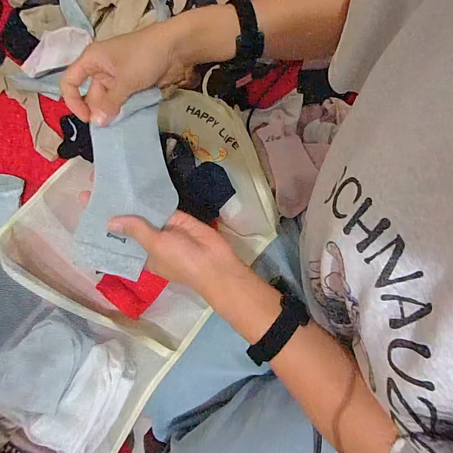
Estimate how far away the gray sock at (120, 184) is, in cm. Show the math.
Opposite edges: (156, 87), (130, 280)
Physical span ≈ 22.0 cm
Apparent span = √((156 − 130)² + (280 − 87)²) = 195 px
Focal length ≈ 340 px
Distance from the camera = focal length × physical span / apparent span = 340 × 22.0 / 195 = 38.4 cm
